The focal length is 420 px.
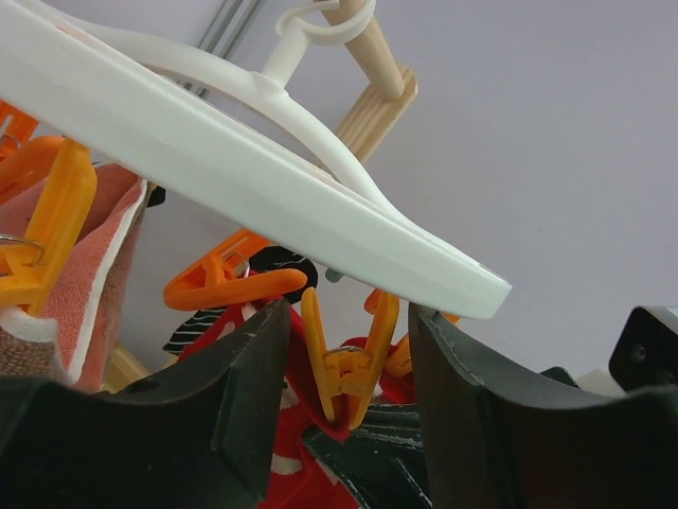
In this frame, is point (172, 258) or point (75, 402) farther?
point (172, 258)

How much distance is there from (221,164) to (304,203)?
1.8cm

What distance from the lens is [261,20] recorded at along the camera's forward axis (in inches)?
21.65

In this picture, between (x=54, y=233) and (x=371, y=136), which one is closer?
(x=54, y=233)

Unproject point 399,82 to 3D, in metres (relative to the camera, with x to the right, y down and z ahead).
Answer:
(0.057, -0.177, 0.422)

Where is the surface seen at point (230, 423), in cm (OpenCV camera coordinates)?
(-2.1, 3.0, 7.4)

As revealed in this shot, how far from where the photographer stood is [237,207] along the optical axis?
0.282ft

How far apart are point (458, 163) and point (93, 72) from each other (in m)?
0.50

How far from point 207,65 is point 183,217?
425 millimetres

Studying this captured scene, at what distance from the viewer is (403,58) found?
1.747ft

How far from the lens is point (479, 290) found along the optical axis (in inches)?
4.69

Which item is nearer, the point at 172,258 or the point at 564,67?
the point at 564,67

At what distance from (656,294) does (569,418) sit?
56.6 centimetres

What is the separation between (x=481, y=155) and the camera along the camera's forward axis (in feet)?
1.71

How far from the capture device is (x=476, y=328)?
543mm

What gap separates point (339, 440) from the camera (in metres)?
0.15

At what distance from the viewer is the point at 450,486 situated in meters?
0.09

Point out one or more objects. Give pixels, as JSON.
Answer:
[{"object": "salmon sock", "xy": [106, 255]}]
